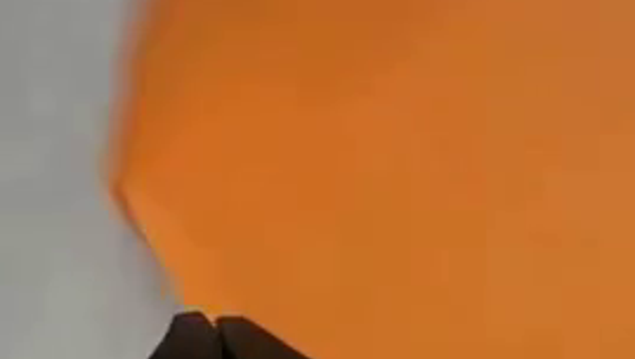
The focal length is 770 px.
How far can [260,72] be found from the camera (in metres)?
0.314

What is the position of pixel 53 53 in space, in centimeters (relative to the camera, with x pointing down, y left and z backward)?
(-5.5, 11.2, -31.4)

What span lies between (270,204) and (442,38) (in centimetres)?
9.5

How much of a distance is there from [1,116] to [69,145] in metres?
0.034

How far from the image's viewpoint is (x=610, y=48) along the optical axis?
321 mm

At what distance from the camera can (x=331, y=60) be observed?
316 mm

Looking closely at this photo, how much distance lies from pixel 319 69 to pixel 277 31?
0.080 ft

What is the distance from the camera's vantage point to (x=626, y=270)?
0.952ft

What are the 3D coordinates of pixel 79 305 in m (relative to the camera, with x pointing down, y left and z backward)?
(0.048, 0.090, -0.278)

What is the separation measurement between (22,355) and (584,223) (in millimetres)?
210

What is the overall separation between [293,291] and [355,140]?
64 millimetres

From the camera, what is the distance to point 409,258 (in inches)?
11.36

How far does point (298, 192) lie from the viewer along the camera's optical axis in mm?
296

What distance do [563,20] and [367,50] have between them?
0.245 feet

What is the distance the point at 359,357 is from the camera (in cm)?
27.5

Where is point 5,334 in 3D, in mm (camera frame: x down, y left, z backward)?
(59, 118, -272)

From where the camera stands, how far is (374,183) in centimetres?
29.8

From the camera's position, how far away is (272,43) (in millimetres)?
318
